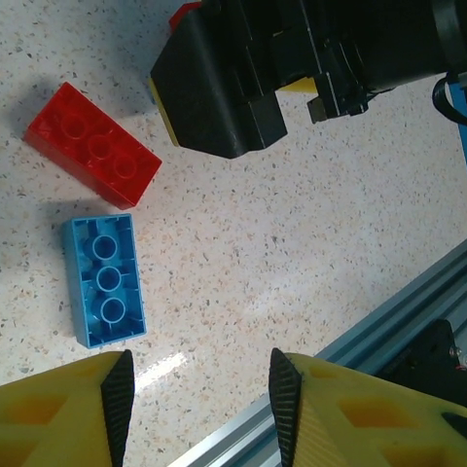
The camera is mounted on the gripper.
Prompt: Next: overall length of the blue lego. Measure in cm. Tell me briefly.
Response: Probably 6.4 cm.

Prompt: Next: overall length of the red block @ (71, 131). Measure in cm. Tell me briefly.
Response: Probably 6.3 cm.

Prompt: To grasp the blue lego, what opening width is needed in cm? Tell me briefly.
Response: Somewhere near 3.5 cm.

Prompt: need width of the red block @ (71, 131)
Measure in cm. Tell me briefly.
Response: Maybe 3.5 cm.

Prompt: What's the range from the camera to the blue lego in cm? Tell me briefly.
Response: It's 19.2 cm away.

